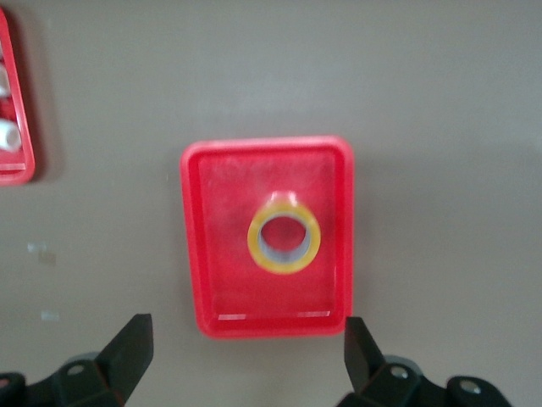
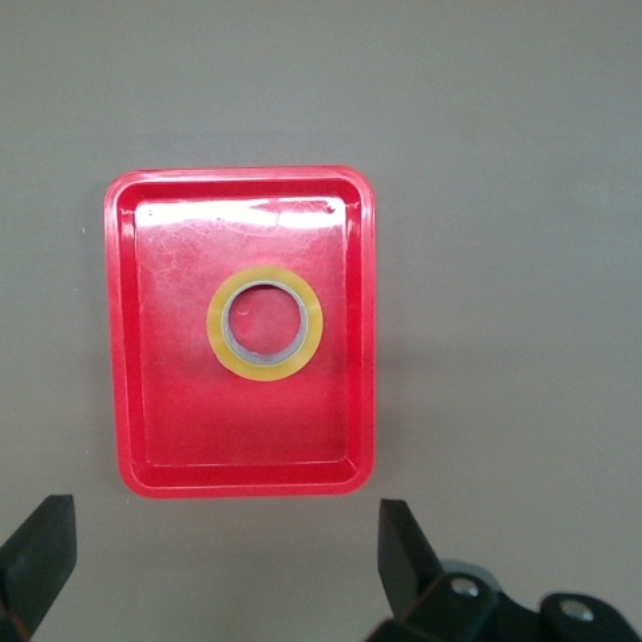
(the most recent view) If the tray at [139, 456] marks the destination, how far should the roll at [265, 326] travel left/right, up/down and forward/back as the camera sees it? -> 5.2 inches left, 5.4 inches down, 0.0 inches back
